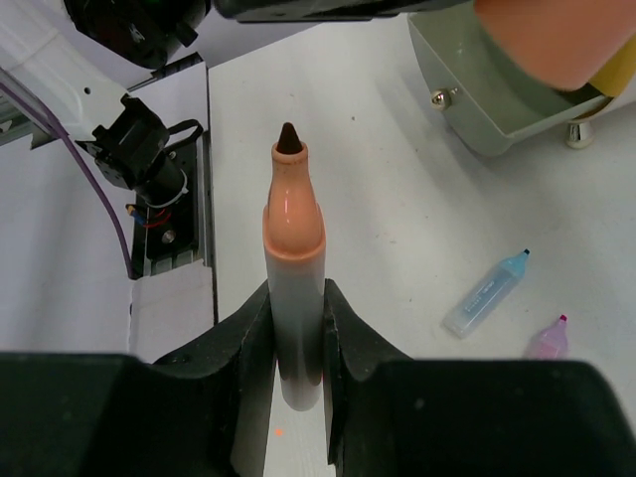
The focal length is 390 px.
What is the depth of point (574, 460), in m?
0.03
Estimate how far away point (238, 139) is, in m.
0.57
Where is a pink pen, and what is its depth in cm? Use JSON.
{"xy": [549, 345], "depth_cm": 31.0}
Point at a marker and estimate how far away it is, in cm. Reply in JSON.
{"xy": [294, 238], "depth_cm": 8.6}
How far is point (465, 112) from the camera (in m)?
0.38
